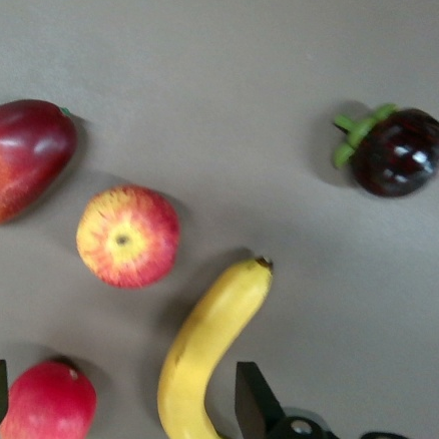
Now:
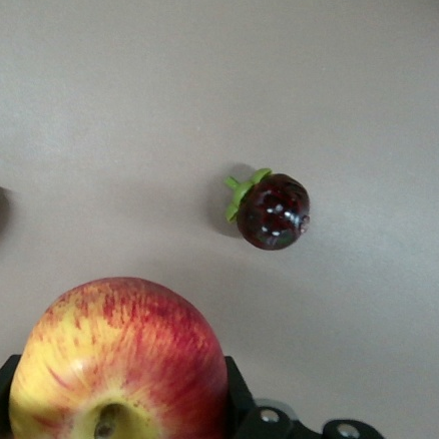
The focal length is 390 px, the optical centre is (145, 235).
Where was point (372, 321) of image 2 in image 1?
out of view
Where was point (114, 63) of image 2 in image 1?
out of view
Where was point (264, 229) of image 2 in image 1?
[388, 172]
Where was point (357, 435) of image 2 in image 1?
on the gripper
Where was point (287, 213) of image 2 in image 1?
[418, 155]
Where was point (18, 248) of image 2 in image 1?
[94, 187]
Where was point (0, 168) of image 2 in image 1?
[80, 96]
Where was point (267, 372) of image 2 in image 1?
[358, 339]
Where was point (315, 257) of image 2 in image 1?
[428, 212]
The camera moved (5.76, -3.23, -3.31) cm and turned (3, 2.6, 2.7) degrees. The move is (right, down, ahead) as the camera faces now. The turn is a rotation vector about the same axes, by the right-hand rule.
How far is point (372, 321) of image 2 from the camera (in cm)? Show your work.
Same point in image 1: out of view, so can't triangulate
Estimated depth: about 36.4 cm
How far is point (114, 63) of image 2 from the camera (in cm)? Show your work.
Same point in image 1: out of view, so can't triangulate
Estimated depth: about 32.7 cm
